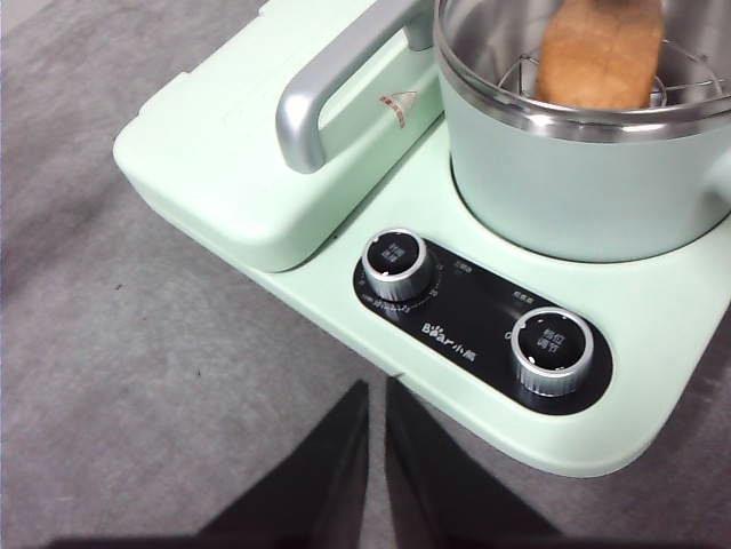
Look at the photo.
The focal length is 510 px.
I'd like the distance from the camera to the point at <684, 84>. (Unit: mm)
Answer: 260 millimeters, roughly.
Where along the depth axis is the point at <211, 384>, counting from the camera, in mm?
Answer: 325 millimeters, roughly.
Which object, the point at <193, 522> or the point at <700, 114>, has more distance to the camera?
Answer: The point at <193, 522> is farther.
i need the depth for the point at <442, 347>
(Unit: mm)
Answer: Close to 243 millimeters.
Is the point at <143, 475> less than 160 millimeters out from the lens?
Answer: no
